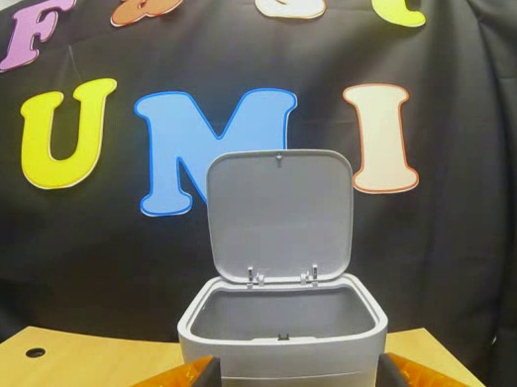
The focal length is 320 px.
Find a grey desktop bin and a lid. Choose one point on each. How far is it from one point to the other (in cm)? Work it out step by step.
Grey desktop bin: pixel (283, 318), depth ≈ 42.9 cm
Lid: pixel (279, 192), depth ≈ 39.7 cm
Gap across the image ≈ 19.6 cm
Depth gap = 42.9 - 39.7 = 3.2 cm
Straight-line distance = sqrt(gap across the image^2 + depth gap^2) = sqrt(19.6^2 + 3.2^2) = 19.9 cm
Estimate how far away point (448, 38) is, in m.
0.640
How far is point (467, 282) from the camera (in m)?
0.730
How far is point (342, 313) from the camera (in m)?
0.427
